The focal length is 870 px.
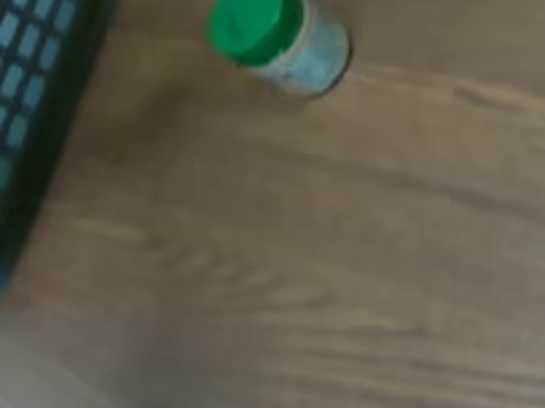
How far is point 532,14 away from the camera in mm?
553

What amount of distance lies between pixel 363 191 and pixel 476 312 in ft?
0.405

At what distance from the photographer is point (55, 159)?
0.822 m

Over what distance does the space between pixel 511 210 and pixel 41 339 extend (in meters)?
0.419

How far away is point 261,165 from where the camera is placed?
26.35 inches

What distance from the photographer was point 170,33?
78.4 centimetres

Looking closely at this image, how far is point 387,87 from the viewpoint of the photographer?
24.15 inches

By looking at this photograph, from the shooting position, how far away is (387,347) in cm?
55.4

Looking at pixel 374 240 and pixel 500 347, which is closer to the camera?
pixel 500 347

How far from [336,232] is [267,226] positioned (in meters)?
0.063

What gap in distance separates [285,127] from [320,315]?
0.493 feet

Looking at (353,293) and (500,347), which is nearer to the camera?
(500,347)

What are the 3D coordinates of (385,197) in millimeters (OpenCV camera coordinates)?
(77, -5, 588)

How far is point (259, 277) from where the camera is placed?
0.639m

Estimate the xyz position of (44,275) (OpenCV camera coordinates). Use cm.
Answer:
(-18.4, 5.7, 78.8)

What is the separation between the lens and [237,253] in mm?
657

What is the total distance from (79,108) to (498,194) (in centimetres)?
43.8

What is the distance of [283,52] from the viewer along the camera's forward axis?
1.953 ft

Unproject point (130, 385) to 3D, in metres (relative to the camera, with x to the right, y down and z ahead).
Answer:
(-0.099, 0.131, 0.686)

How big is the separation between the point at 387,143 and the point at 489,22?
4.29 inches
